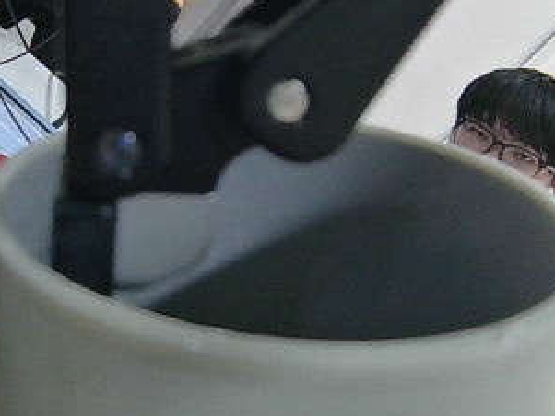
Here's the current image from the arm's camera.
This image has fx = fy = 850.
Q: distance from the point at (284,392) to the point at (319,133) (millimeters)?
A: 30 millimeters
Q: camera to the point at (319,133) distance pls
I need it in millimeters.
A: 101 millimeters
Q: Which is farther away in this picture, the point at (0,67) or the point at (8,315)?
A: the point at (0,67)
